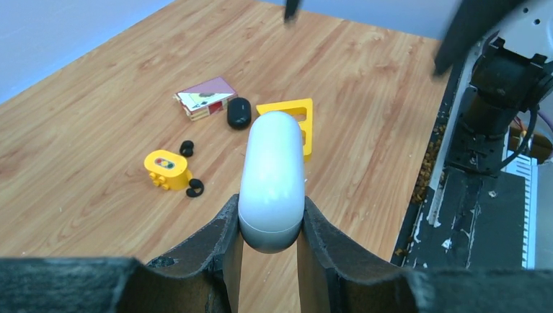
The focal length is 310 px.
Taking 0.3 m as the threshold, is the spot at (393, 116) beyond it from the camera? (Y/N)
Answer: Y
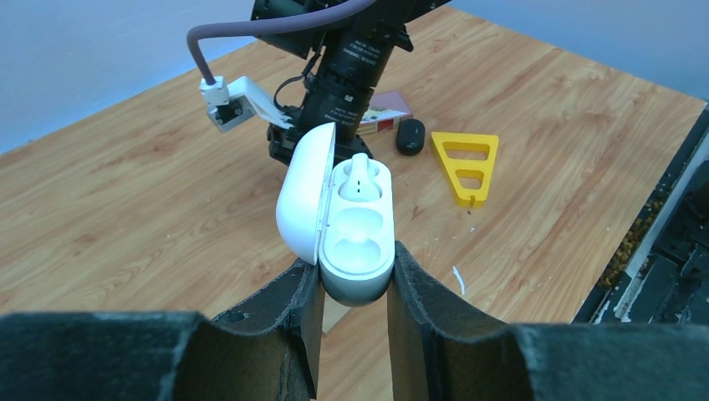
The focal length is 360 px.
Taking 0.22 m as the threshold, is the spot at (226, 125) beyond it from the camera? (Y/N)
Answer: Y
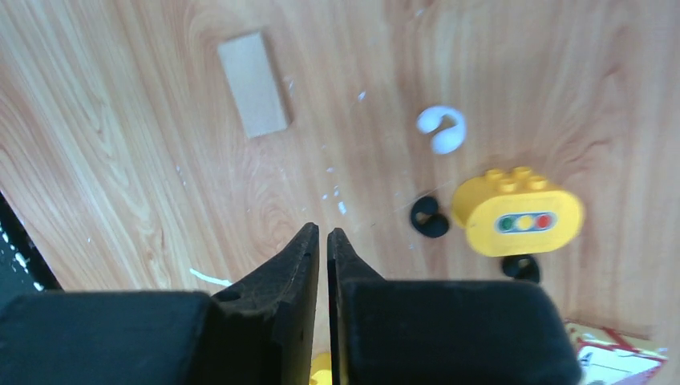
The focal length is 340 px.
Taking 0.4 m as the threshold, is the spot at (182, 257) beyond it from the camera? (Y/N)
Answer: N
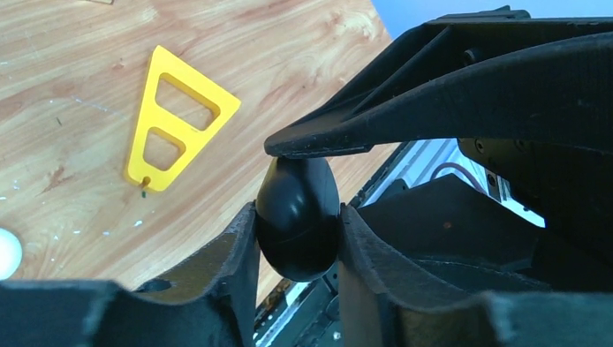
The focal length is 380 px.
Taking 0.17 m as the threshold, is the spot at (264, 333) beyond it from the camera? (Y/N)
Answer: Y
